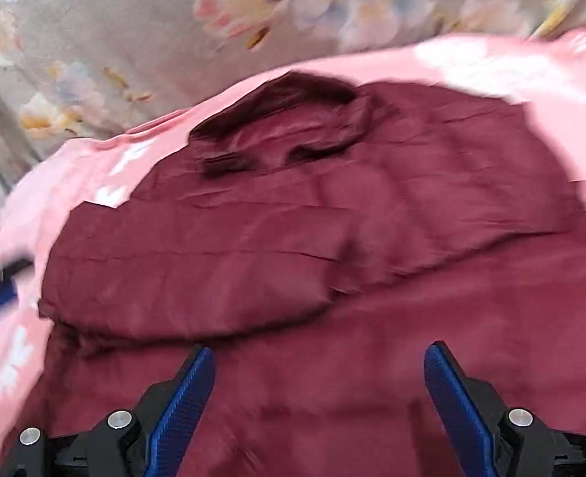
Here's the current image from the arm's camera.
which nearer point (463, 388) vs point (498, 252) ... point (463, 388)
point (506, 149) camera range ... 9.3 inches
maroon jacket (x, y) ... (373, 278)
